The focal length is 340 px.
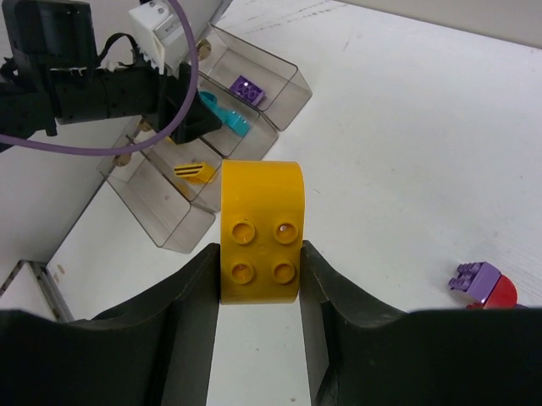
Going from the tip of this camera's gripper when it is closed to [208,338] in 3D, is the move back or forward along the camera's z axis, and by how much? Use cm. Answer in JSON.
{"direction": "back", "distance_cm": 3.9}

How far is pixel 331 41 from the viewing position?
509 mm

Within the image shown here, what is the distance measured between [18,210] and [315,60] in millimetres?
632

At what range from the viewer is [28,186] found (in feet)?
2.123

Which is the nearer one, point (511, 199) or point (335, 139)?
point (511, 199)

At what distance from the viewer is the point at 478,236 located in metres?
0.346

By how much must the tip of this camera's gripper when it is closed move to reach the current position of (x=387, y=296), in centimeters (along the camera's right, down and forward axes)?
(13.2, 8.1, 21.9)

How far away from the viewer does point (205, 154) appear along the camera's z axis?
55.6 centimetres

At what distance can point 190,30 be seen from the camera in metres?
0.361

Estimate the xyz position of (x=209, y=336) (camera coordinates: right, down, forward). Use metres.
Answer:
(-0.021, 0.044, 0.111)

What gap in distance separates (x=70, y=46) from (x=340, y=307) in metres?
0.365

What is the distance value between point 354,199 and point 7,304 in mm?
736

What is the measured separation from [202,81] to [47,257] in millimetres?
520

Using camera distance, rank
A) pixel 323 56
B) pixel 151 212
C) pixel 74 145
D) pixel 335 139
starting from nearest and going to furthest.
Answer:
pixel 335 139
pixel 323 56
pixel 151 212
pixel 74 145

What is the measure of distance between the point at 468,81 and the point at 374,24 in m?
0.168

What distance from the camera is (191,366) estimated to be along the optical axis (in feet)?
0.288

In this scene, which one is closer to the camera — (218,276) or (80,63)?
(218,276)

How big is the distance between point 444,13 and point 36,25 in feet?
1.489

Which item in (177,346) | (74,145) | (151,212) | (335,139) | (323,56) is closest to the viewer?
(177,346)

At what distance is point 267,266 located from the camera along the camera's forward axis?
13.2 centimetres

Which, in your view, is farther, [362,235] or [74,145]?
[74,145]

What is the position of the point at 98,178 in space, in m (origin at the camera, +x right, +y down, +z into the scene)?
(-0.391, -0.060, 0.748)

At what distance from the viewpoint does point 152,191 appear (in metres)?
0.590

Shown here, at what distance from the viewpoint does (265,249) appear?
13.0 cm

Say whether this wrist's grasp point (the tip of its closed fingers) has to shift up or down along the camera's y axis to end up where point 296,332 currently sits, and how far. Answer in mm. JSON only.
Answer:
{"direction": "down", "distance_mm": 134}

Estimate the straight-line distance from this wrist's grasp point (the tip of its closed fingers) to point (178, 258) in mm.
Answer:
401

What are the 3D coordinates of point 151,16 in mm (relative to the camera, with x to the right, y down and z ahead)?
(-125, -194, 340)
